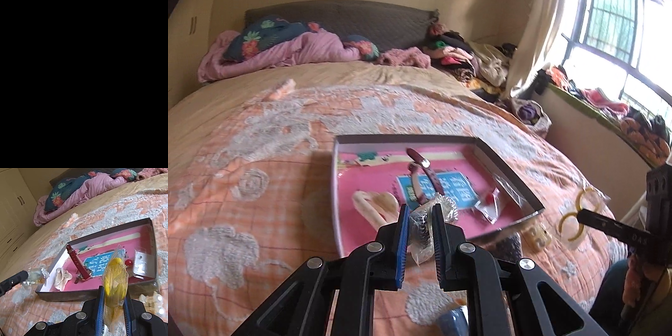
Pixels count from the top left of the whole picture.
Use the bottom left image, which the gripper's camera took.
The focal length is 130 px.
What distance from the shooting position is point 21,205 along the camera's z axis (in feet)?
8.257

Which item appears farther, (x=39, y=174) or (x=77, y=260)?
(x=39, y=174)

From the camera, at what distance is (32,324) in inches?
11.59

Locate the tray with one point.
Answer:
(153,245)

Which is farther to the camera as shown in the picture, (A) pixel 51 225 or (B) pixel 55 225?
(A) pixel 51 225

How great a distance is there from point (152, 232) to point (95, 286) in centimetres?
19.4

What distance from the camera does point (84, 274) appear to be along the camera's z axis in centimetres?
30.5

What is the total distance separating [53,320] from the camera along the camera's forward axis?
268mm

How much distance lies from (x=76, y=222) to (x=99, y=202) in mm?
379

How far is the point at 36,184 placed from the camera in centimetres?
255.9

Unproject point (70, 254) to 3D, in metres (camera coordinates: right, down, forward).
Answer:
(-0.033, 0.006, 0.318)

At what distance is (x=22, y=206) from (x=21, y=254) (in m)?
1.956

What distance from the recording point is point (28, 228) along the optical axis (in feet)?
8.601

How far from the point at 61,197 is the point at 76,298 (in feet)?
4.952

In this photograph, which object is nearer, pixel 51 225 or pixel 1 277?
pixel 1 277

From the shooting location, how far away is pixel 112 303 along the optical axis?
103 mm

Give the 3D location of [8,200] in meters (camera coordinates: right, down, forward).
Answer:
(-1.606, -1.038, 2.236)

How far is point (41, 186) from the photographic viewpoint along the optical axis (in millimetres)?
2555
